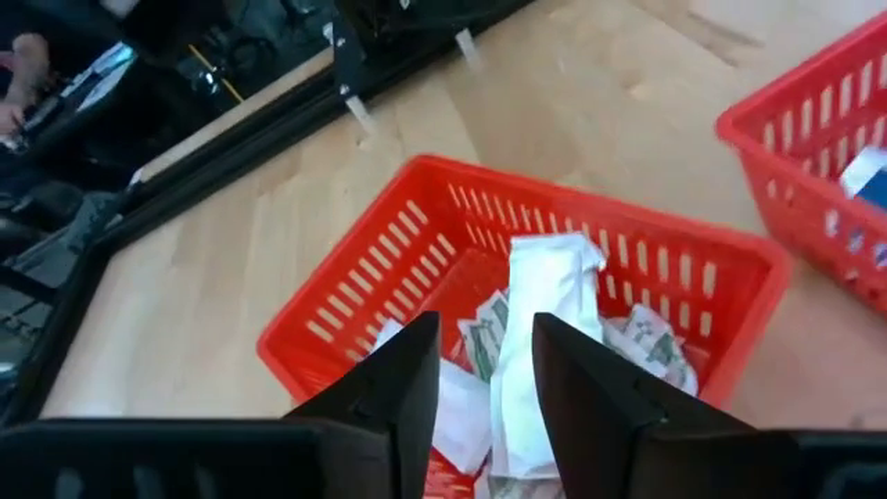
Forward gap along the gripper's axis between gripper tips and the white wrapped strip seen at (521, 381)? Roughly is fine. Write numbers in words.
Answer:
thirty-seven millimetres
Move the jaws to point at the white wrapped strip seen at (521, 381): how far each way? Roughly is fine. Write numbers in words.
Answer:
right sixteen millimetres, then down forty-one millimetres
